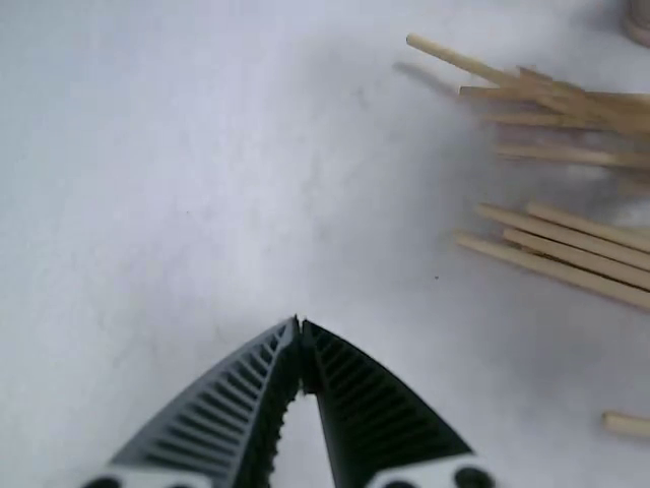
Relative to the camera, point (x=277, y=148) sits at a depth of twenty centimetres.
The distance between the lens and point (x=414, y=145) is nineteen centimetres.
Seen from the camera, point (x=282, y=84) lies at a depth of twenty-one centimetres.
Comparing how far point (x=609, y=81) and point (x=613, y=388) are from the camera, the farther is point (x=609, y=81).
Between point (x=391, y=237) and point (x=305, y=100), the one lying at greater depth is point (x=305, y=100).
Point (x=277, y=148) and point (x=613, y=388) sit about fifteen centimetres from each other.
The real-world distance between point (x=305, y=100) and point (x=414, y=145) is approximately five centimetres.
